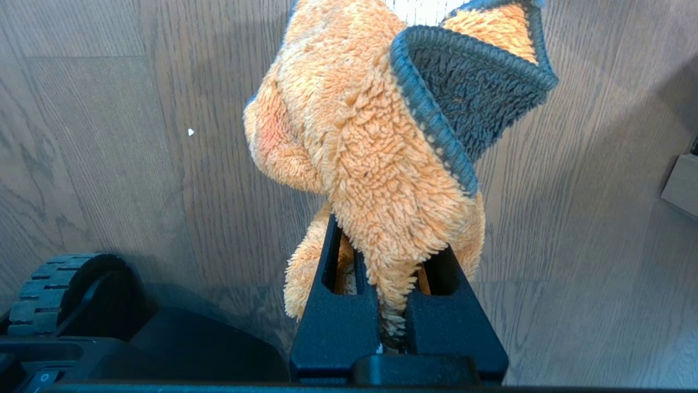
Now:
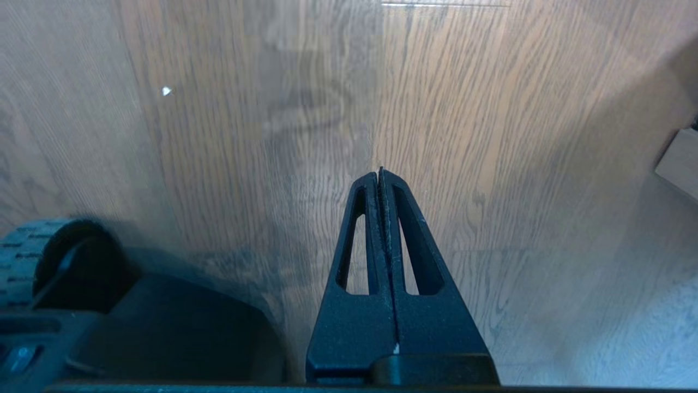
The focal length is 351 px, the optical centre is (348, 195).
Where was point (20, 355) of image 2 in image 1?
[42, 380]
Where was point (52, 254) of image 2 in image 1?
[77, 286]
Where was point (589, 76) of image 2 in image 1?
[583, 107]
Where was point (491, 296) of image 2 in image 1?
[508, 331]
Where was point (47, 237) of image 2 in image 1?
[74, 269]
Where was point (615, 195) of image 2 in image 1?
[624, 222]
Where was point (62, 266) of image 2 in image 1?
[85, 298]
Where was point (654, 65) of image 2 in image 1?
[644, 96]
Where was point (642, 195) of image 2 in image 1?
[653, 222]
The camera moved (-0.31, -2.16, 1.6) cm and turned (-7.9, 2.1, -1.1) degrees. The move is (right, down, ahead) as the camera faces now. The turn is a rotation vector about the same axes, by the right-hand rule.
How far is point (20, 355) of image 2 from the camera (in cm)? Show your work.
Match in image 1: (42, 380)
Lens distortion: small
With the camera's turn undone = (42, 380) rotated by (7.9, -2.1, 1.1) degrees = (35, 321)
Disparity in y = 321 − 355 = -34 px
Pixels from centre = 321 − 195 = 126 px
Depth = (focal length × move down − pixels from centre × move ahead) ÷ disparity = (351 × (-2.16) − 126 × 1.6) ÷ (-34) = (-758.16 − 201.6) ÷ (-34) = -959.76 ÷ (-34) = 28.2 cm
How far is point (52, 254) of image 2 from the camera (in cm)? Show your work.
Match in image 1: (77, 286)
Lens distortion: small
With the camera's turn undone = (77, 286) rotated by (7.9, -2.1, 1.1) degrees = (62, 232)
Disparity in y = 232 − 254 = -22 px
Pixels from centre = 232 − 195 = 37 px
Depth = (focal length × move down − pixels from centre × move ahead) ÷ disparity = (351 × (-2.16) − 37 × 1.6) ÷ (-22) = (-758.16 − 59.2) ÷ (-22) = -817.36 ÷ (-22) = 37.2 cm
